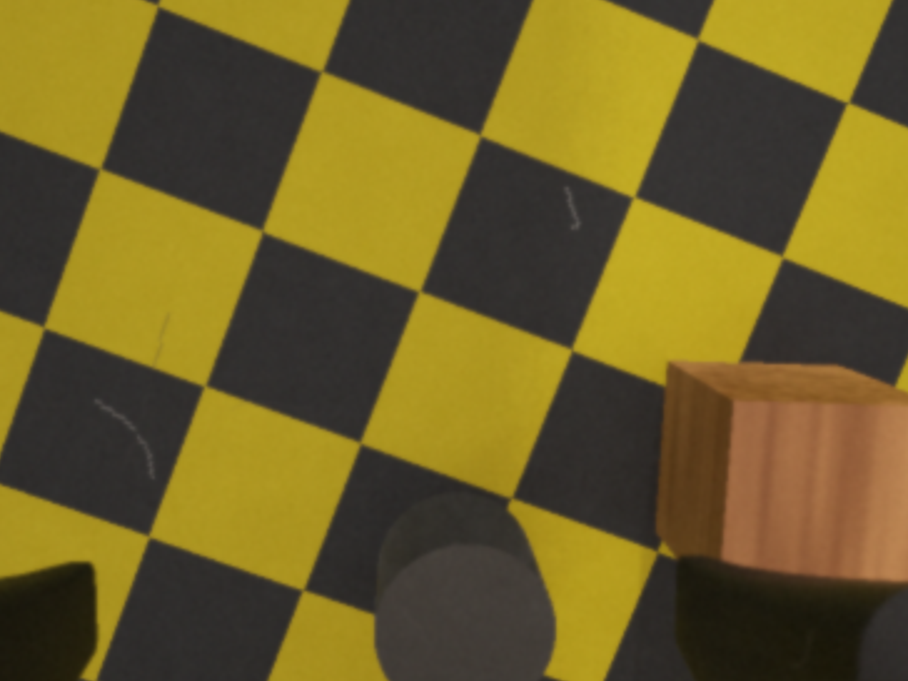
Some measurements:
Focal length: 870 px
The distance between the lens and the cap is 135 mm.
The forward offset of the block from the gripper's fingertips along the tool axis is 17 mm.
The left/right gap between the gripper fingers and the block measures 60 mm right.
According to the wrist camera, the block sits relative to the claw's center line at 11 mm up.
